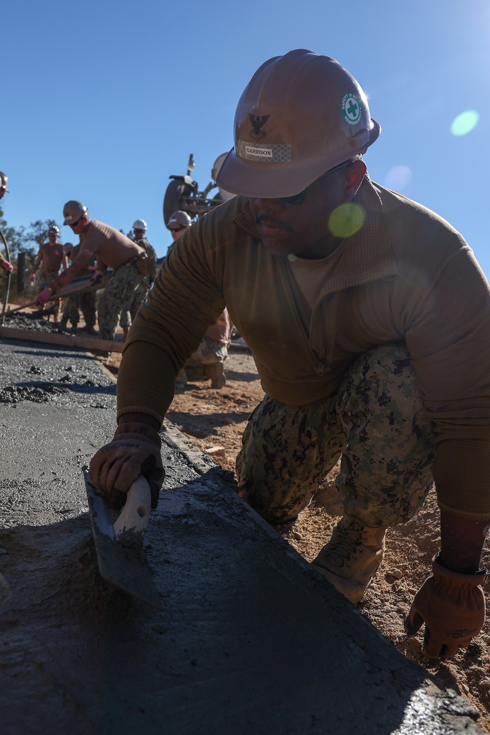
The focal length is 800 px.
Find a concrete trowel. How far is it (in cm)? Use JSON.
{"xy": [123, 540], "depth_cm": 129.5}
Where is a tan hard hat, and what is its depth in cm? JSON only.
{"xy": [295, 125], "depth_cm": 148.8}
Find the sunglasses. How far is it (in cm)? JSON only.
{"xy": [303, 192], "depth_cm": 148.7}
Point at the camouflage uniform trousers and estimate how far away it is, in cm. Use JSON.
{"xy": [351, 433], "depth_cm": 163.9}
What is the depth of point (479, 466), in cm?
139.3
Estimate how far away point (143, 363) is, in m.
1.65
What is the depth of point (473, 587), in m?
1.40
